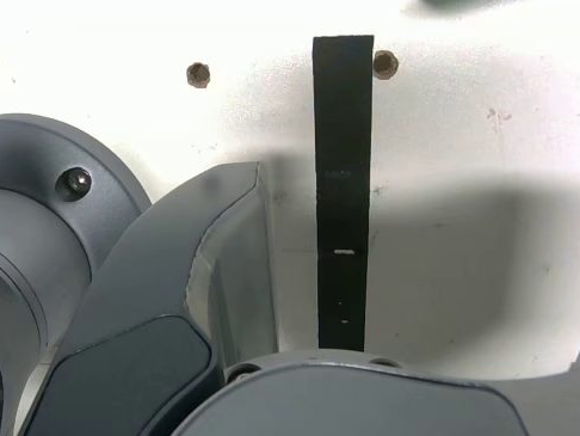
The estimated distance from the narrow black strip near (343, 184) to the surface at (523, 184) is 0.06 m.
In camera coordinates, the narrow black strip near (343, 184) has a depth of 0.18 m.
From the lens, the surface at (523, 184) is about 0.17 m away.
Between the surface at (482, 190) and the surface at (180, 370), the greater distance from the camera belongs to the surface at (482, 190).
